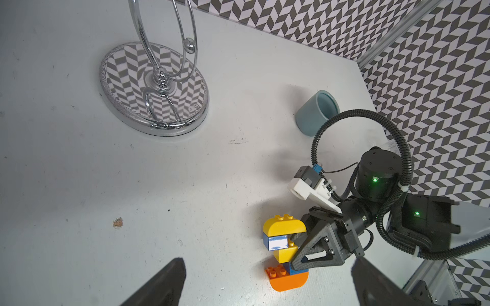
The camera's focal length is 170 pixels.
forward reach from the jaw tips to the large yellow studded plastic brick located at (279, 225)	0.131 m.
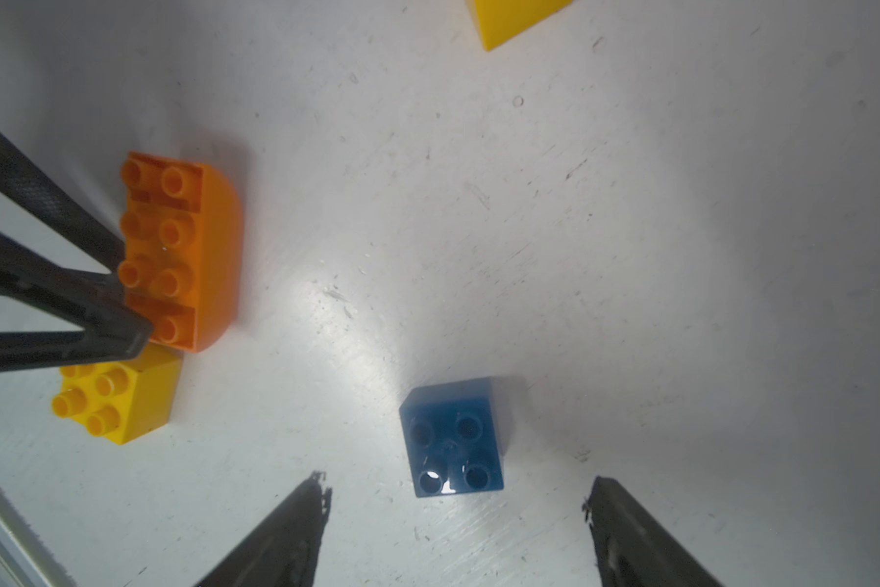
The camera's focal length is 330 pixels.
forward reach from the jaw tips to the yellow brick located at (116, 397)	0.036 m.
